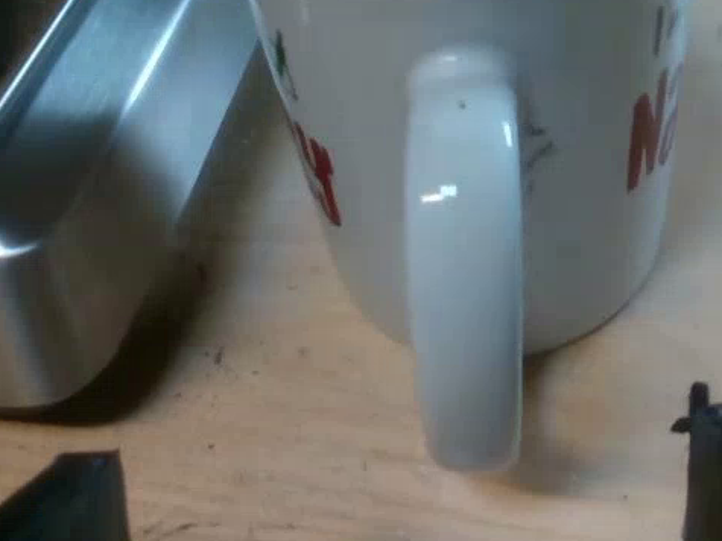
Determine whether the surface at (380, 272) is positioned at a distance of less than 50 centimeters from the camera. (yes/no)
yes
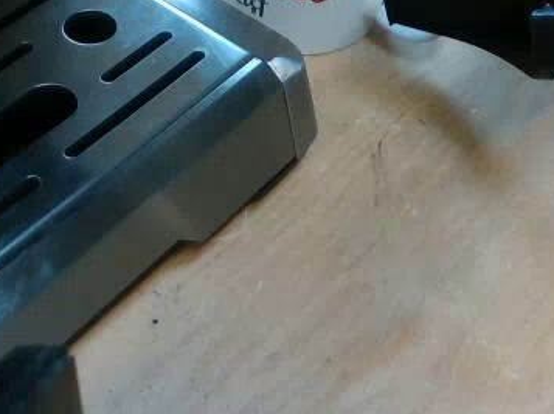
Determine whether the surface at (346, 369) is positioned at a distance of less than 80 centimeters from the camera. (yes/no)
yes
